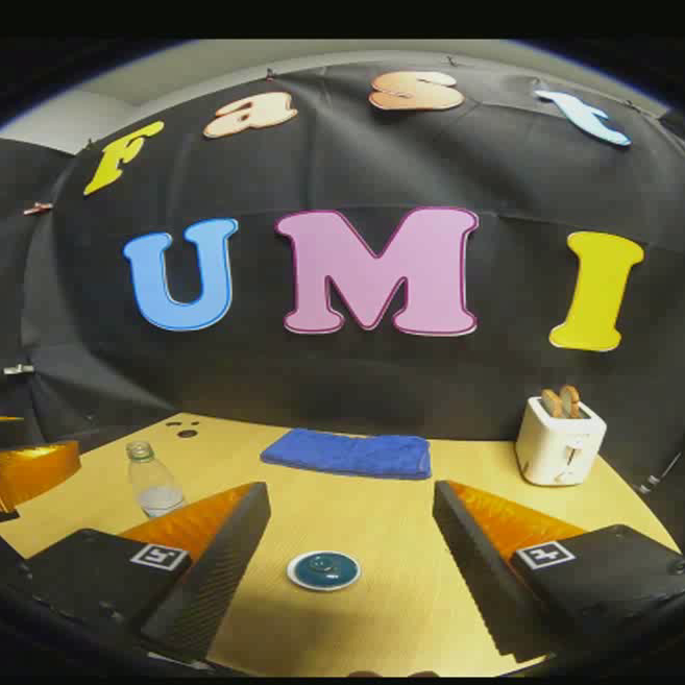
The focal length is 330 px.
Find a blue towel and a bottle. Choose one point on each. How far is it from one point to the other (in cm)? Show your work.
Blue towel: pixel (388, 456), depth ≈ 70.0 cm
Bottle: pixel (156, 492), depth ≈ 31.3 cm
Gap across the image ≈ 31.1 cm
Depth gap = 70.0 - 31.3 = 38.7 cm
Total distance = √(gap across the image² + depth gap²) = √(31.1² + 38.7²) = 49.6 cm
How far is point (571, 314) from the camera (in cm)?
56.6
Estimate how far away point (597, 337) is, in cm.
56.2
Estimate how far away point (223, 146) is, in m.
0.626
